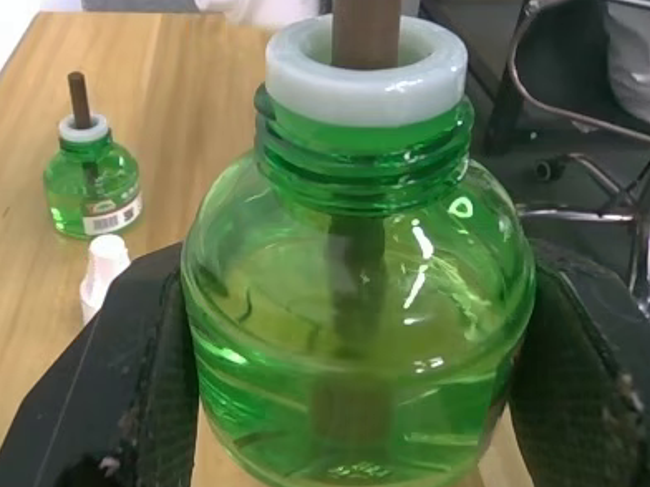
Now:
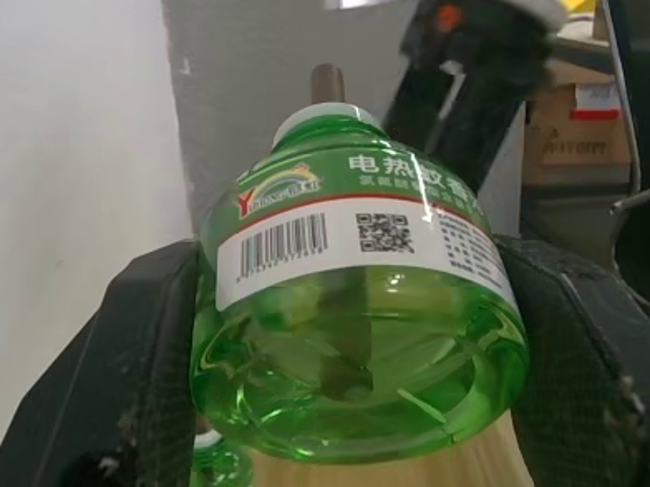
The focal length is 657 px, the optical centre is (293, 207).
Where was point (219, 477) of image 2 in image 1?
[104, 172]
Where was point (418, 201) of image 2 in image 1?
moved
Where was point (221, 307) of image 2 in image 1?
moved
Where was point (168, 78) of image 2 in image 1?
out of view
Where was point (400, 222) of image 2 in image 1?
moved
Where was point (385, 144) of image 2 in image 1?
moved
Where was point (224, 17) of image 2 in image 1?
out of view
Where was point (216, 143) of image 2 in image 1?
out of view
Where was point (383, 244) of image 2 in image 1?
moved
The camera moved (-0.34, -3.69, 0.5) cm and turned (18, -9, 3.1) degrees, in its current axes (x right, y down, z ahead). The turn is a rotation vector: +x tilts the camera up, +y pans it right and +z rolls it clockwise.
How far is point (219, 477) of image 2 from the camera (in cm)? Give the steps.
Same point in image 1: (104, 172)
Lens distortion: small
With the camera's turn undone = (104, 172) rotated by (-18, 9, -3.1) degrees = (212, 388)
Parallax in y = 388 - 477 = -89 px
Pixels from centre = 388 - 207 = 181 px
Depth = (focal length * move down - pixels from centre * move ahead) / parallax = (657 * (-3.69) - 181 * 0.5) / (-89) = (-2424.33 - 90.5) / (-89) = -2514.83 / (-89) = 28.3 cm
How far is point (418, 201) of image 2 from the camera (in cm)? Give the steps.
Same point in image 1: it moved, so can't triangulate
Depth by eye: about 7.9 cm
